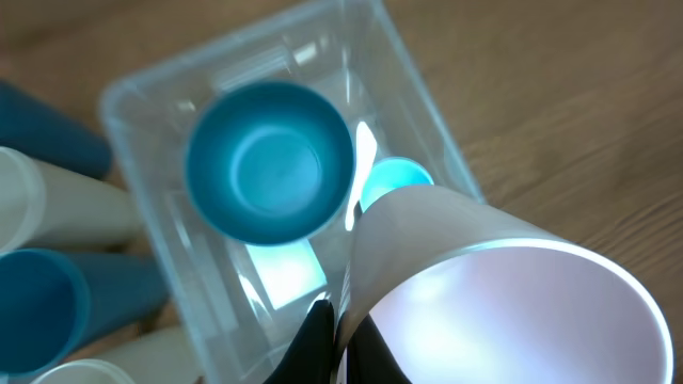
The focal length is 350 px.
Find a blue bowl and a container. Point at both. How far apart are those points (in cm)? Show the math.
Blue bowl: pixel (271, 164), depth ≈ 40.4 cm
Container: pixel (328, 47), depth ≈ 38.2 cm
Difference across the image ≈ 14.4 cm
Depth difference = 40.4 − 38.2 = 2.2 cm
Distance = √(difference across the image² + depth difference²) = √(14.4² + 2.2²) = 14.6 cm
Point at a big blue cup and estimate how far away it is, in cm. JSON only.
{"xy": [89, 298], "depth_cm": 25.7}
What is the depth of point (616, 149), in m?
0.450
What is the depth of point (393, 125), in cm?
41.6
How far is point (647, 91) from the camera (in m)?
0.461
